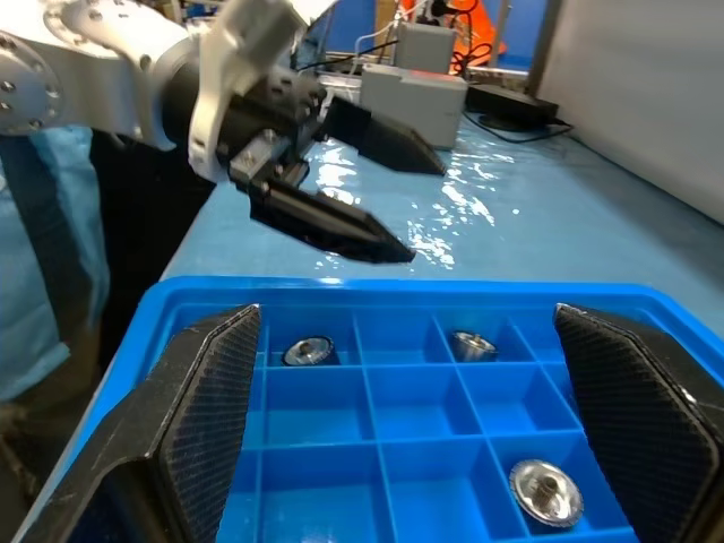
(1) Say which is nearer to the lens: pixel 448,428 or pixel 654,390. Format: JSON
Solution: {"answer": "pixel 654,390"}
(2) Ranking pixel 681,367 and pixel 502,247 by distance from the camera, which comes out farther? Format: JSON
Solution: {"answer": "pixel 502,247"}
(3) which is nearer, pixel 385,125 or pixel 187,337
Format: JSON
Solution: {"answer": "pixel 187,337"}
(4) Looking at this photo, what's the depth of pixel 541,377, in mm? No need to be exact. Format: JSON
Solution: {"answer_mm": 260}
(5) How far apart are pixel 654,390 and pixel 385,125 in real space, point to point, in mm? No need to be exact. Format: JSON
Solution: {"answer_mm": 209}
